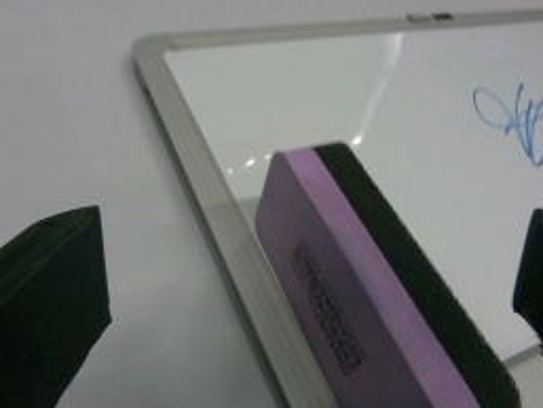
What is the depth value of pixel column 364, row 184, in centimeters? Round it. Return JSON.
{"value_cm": 16}
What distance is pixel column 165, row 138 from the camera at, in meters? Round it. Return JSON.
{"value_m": 0.24}
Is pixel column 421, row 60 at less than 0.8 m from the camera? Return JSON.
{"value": true}
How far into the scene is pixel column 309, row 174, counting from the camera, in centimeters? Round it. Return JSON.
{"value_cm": 16}
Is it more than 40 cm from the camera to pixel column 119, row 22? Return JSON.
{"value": false}
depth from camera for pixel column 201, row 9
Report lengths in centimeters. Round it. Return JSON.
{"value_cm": 34}
